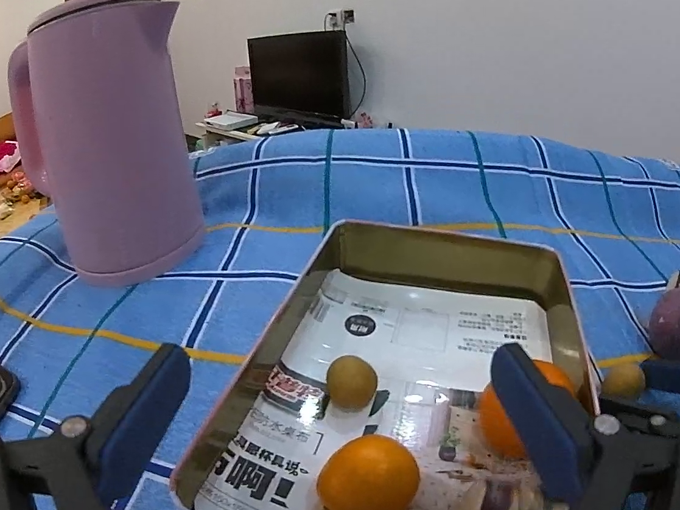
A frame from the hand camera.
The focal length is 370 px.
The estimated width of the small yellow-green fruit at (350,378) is 2.4 centimeters.
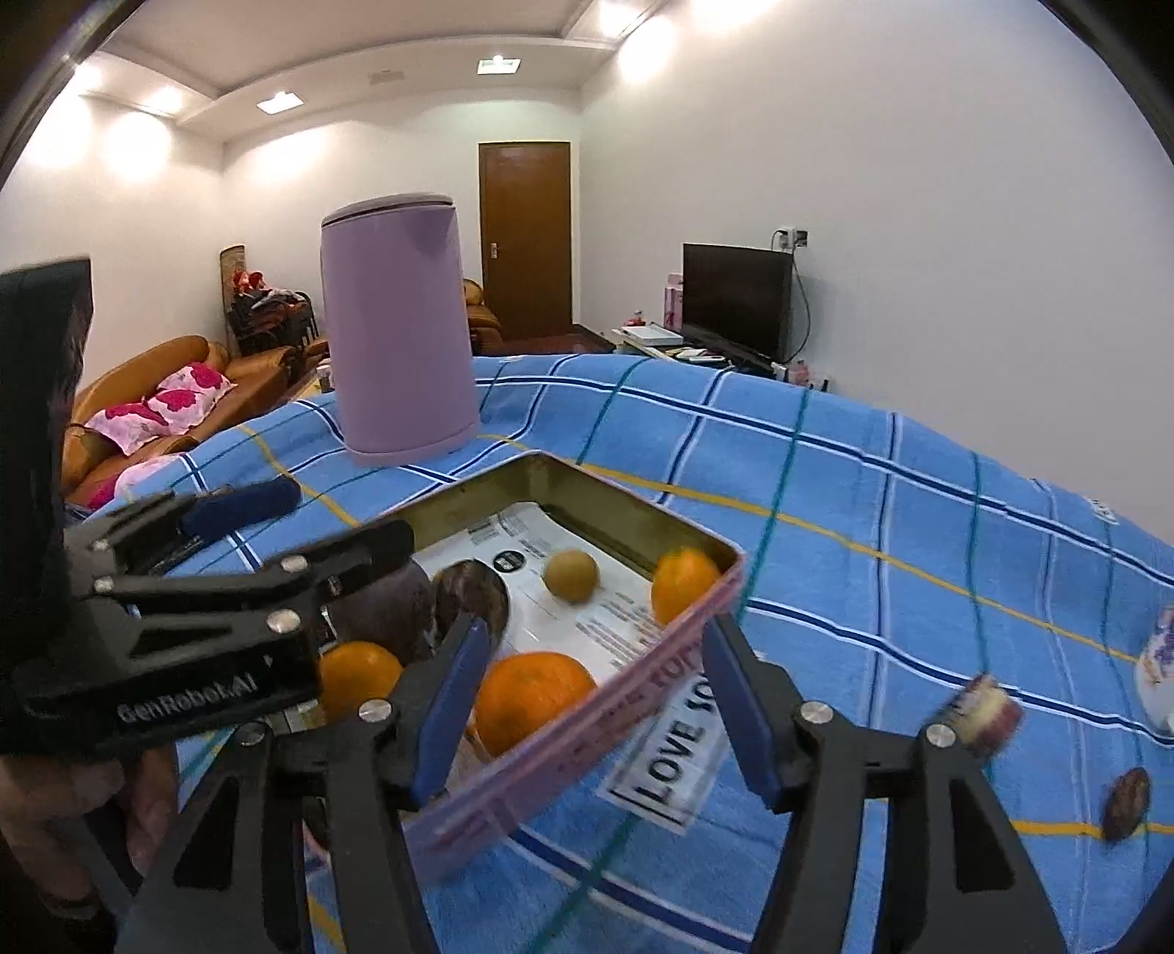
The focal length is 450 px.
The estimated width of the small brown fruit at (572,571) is 2.7 centimeters.
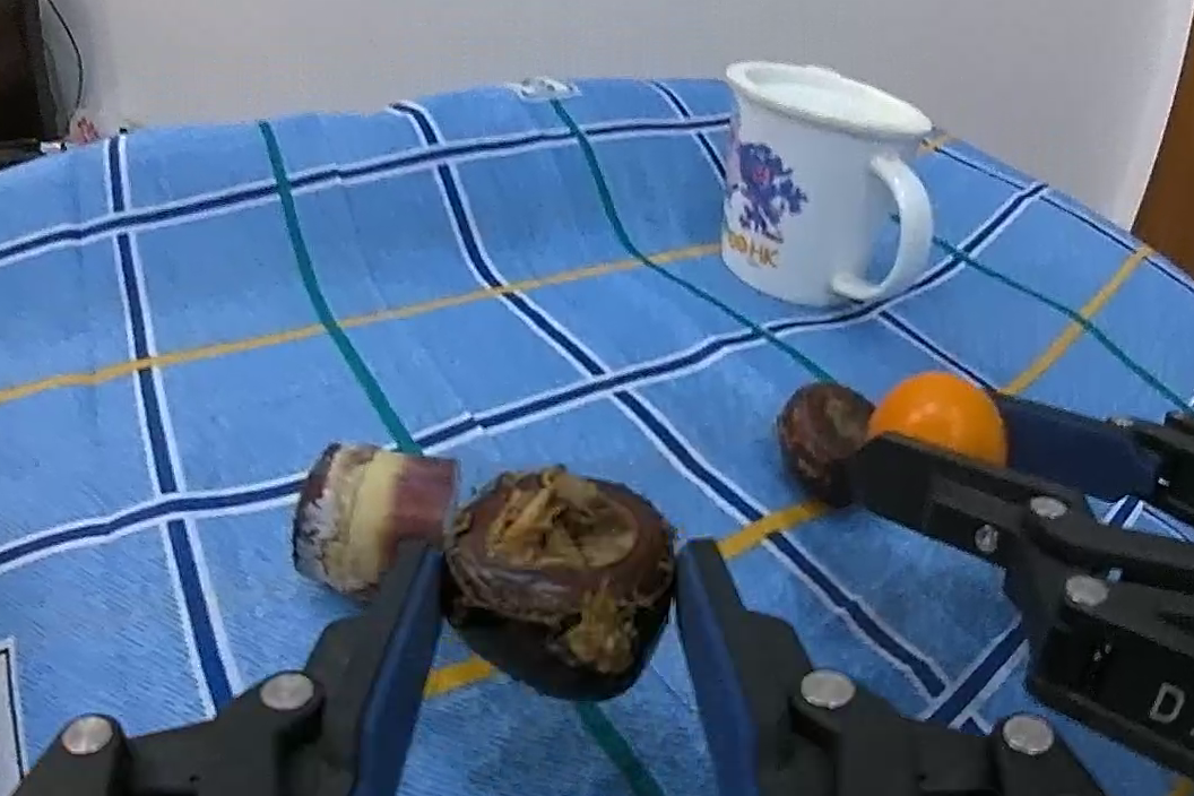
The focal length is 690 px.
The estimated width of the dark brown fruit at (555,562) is 3.9 centimeters.
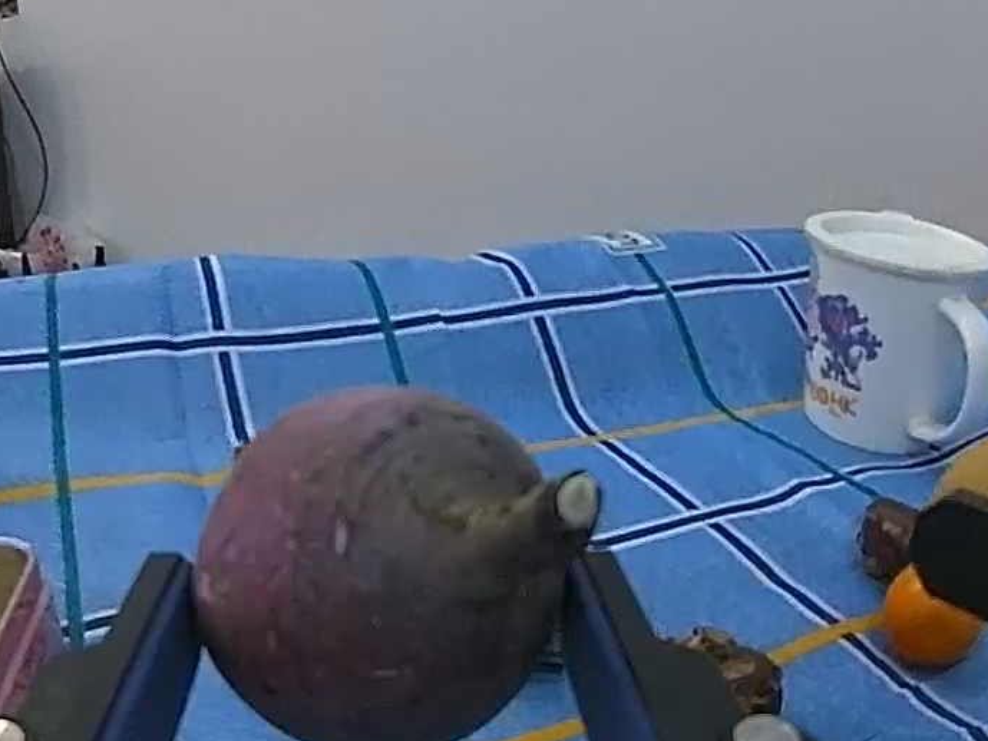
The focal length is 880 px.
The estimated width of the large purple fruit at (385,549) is 4.4 centimeters.
